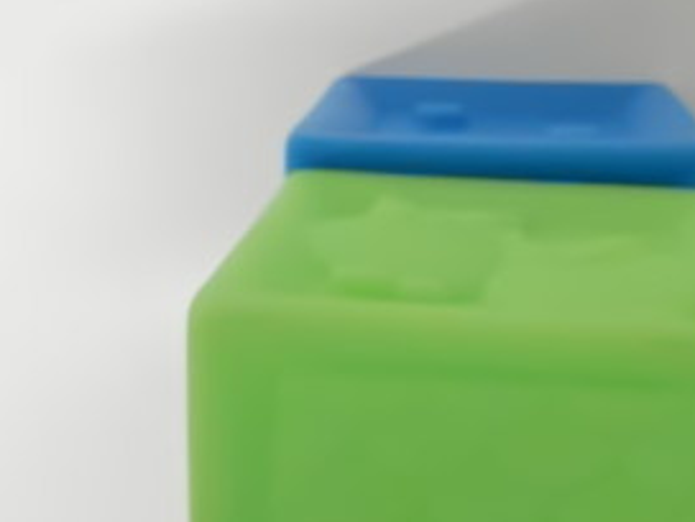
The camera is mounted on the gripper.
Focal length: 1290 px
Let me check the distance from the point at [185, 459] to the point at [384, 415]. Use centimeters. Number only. 12.1
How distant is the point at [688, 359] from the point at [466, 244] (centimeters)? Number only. 3.1
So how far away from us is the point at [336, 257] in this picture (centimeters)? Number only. 12.5
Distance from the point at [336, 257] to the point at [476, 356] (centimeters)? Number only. 2.2
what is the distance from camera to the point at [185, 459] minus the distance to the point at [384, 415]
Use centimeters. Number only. 11.6
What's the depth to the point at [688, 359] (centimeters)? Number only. 10.6
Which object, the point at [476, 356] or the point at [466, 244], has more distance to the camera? point at [466, 244]
